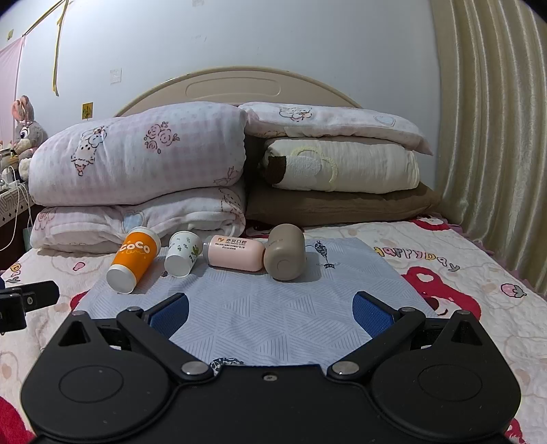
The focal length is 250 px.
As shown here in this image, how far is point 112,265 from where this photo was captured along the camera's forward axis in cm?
38.9

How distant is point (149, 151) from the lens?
19.33 inches

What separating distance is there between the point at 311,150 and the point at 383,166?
8.65 inches

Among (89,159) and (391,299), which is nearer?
(391,299)

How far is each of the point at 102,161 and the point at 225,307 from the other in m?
0.44

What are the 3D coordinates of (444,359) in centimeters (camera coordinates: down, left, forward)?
(3.4, -4.8, 5.2)

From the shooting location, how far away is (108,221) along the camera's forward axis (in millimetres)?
542

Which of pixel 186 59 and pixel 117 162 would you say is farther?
pixel 186 59

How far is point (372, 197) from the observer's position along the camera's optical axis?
0.71 m

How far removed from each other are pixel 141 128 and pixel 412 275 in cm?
68.8

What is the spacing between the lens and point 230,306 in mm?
392

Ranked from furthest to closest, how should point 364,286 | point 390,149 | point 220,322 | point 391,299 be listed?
point 390,149 > point 364,286 > point 391,299 > point 220,322

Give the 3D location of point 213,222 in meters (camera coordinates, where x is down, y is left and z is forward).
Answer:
(-0.033, 0.127, 0.573)

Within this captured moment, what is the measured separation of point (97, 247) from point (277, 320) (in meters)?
0.50

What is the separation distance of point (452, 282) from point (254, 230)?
52.9 cm

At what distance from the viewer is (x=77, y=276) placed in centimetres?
46.2

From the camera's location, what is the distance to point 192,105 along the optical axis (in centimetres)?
54.2

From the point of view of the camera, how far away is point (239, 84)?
0.92 meters

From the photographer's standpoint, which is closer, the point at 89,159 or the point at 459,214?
the point at 89,159

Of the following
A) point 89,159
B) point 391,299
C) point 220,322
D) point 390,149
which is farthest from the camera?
point 390,149

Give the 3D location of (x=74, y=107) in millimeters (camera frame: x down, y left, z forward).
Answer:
(-689, 1029, 921)

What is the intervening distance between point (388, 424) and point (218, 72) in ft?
3.74

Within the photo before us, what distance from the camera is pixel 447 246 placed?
0.59 m
